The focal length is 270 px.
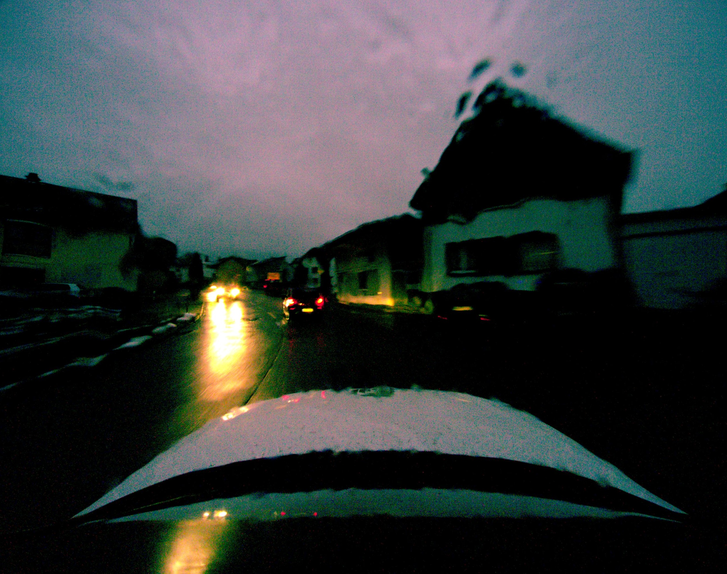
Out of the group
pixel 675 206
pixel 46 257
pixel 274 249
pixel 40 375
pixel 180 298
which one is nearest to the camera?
pixel 40 375

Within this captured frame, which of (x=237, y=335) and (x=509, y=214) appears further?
(x=509, y=214)

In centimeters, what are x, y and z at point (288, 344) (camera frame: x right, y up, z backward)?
(-215, -156, -731)

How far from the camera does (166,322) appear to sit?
1033cm

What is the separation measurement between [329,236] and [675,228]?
71.7 feet

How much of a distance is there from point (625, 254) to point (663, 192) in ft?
6.31

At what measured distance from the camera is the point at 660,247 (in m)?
8.27

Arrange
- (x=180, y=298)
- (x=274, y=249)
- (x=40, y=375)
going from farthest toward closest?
(x=274, y=249)
(x=180, y=298)
(x=40, y=375)

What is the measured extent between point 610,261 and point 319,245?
21.0 meters

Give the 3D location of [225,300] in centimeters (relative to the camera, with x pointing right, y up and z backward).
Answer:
(-1328, -136, -2524)

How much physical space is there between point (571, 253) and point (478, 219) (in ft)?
12.1

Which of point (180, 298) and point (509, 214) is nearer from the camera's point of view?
point (509, 214)

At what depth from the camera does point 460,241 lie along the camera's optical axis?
12.3m

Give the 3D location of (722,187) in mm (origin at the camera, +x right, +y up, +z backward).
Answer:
(9487, 2604, -7287)

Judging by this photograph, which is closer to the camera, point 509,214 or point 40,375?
point 40,375

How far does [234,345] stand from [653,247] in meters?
12.7

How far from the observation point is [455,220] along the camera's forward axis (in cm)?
1254

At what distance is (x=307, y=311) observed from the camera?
39.1 ft

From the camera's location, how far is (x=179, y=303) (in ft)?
40.0

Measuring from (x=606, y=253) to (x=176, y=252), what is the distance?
3554cm

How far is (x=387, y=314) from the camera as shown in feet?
50.6

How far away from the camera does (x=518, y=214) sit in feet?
35.3

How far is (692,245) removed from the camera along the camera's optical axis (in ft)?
25.8
